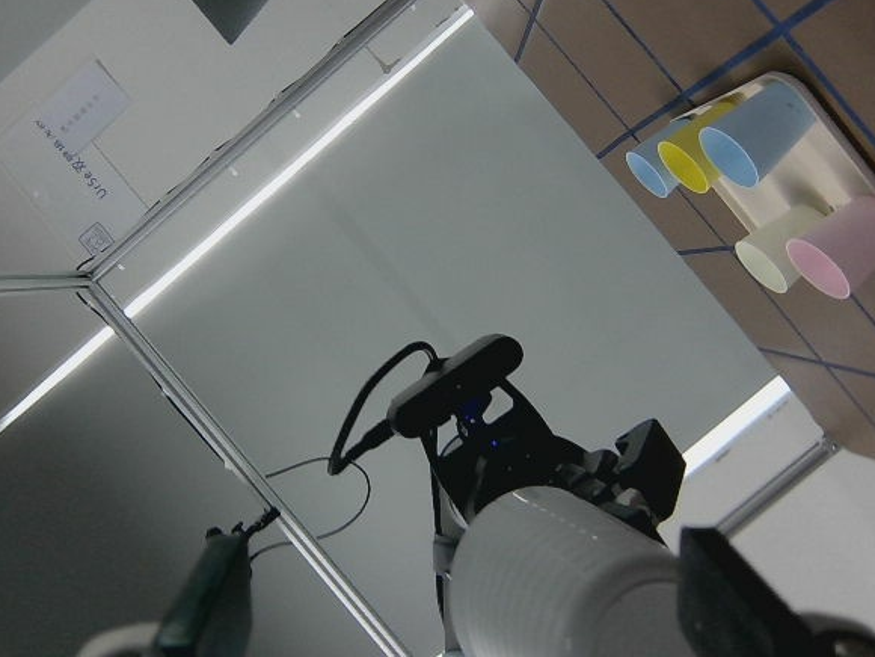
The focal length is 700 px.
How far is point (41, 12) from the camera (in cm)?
250.2
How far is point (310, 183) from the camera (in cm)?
250.9
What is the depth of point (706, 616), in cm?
13.2
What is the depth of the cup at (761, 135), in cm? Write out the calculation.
Physical size ≈ 6.4 cm
Edges: (736, 107), (782, 157)
Apparent size = √((782 − 736)² + (157 − 107)²) = 68 px
Depth = focal length × physical size ÷ apparent size = 700 × 6.4 ÷ 68 = 65.9 cm
